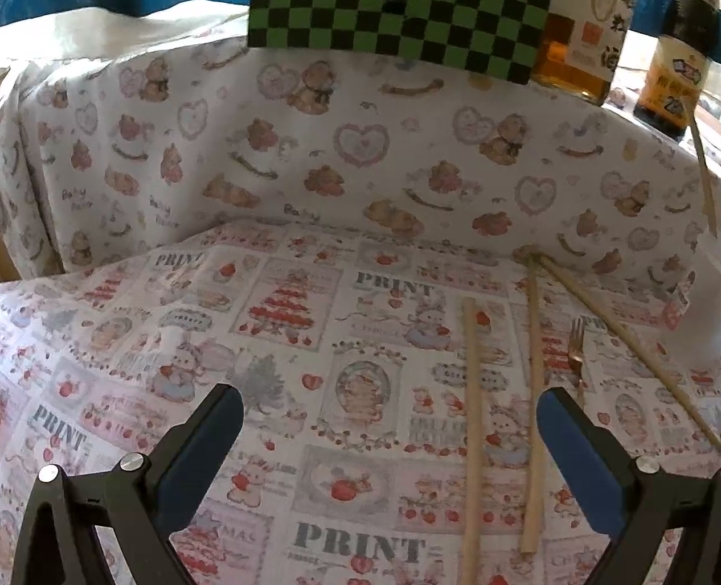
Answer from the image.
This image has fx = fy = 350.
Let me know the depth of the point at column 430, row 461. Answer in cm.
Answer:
14.8 cm, roughly.
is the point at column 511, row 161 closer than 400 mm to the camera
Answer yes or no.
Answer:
Yes.
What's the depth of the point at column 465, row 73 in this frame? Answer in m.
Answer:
0.181 m or so.
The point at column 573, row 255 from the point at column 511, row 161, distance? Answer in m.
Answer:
About 0.112 m, straight-line.
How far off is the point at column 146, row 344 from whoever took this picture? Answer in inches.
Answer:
7.3 in from the camera.
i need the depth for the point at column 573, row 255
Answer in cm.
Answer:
Somewhere near 26.5 cm.
